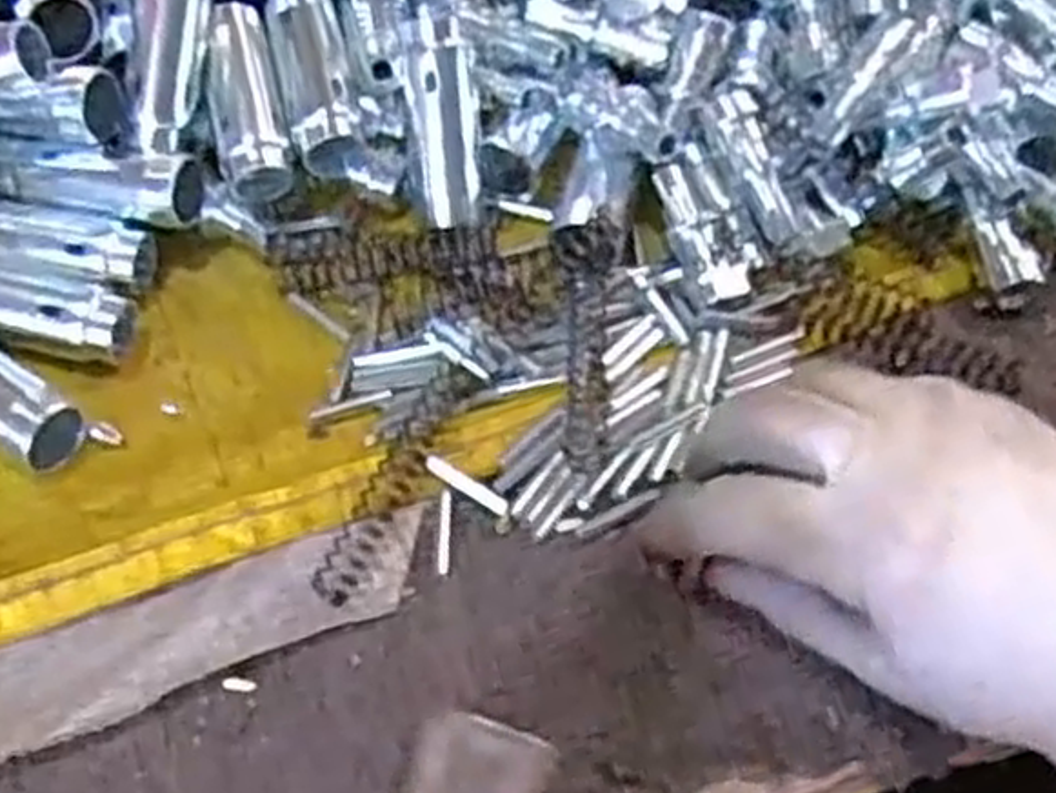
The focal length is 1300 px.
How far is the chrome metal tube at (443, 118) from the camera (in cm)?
44.2
